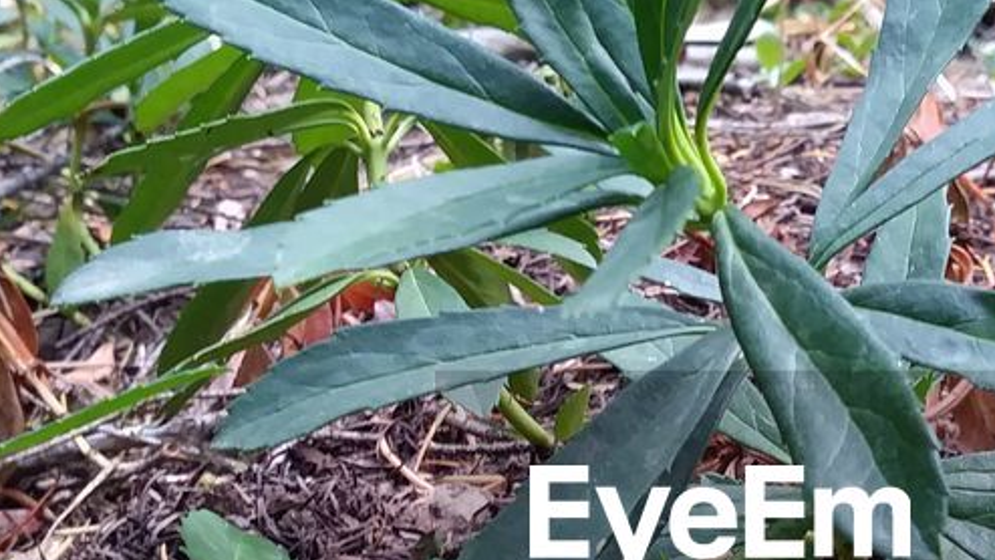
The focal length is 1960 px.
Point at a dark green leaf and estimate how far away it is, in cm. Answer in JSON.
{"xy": [365, 226], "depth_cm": 19.5}
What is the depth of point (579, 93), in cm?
23.1
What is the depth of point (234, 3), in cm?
22.2
